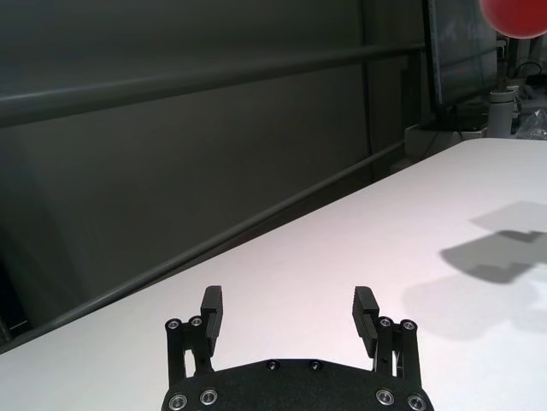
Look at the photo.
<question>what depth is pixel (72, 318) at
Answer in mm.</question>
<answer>557 millimetres.</answer>
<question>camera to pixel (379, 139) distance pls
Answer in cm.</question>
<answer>154.2 centimetres.</answer>
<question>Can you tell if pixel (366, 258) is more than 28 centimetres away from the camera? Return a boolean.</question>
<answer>True</answer>
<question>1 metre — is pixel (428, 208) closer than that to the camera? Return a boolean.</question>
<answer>True</answer>
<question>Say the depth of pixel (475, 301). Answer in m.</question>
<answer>0.288 metres.</answer>
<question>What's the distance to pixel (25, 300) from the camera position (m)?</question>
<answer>0.696 metres.</answer>
